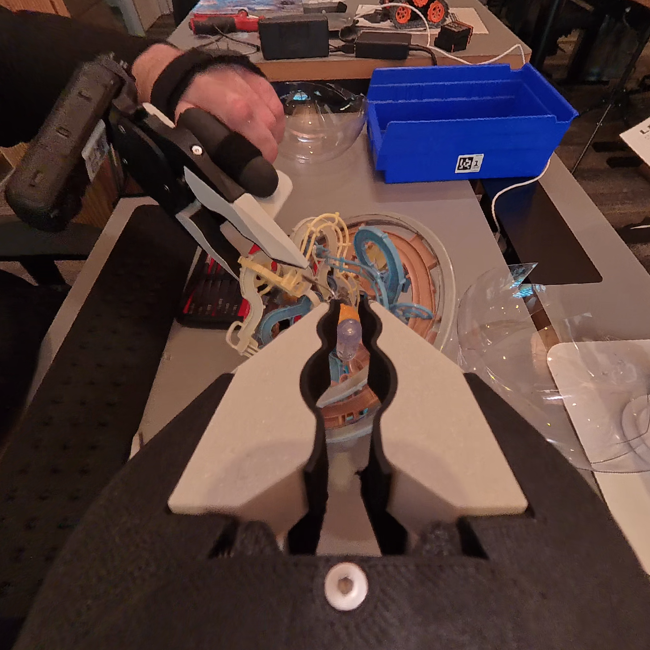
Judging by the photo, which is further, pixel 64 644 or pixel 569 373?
pixel 569 373

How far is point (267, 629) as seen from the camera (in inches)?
1.75

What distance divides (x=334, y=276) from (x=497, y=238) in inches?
15.74

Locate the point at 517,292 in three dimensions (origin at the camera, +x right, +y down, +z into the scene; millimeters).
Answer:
(245, -41, 441)

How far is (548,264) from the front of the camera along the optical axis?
1.540ft

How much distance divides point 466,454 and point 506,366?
351 mm

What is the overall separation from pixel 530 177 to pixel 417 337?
64.2cm

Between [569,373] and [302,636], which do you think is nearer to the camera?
[302,636]

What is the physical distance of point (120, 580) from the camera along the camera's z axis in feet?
0.178

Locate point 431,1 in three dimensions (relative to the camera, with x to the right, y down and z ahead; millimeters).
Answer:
(241, -718, 812)

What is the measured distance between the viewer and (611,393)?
0.344m

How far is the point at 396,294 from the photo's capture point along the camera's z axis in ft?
0.780

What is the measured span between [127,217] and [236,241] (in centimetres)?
20.9

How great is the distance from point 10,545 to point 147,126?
0.326m

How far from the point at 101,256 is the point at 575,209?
0.710 m

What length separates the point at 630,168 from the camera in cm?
198.0

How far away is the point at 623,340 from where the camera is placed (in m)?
0.383

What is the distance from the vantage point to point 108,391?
37.3 centimetres

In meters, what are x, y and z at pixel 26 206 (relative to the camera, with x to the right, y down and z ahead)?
(-0.175, -0.070, 0.229)

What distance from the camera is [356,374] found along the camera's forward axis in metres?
0.222
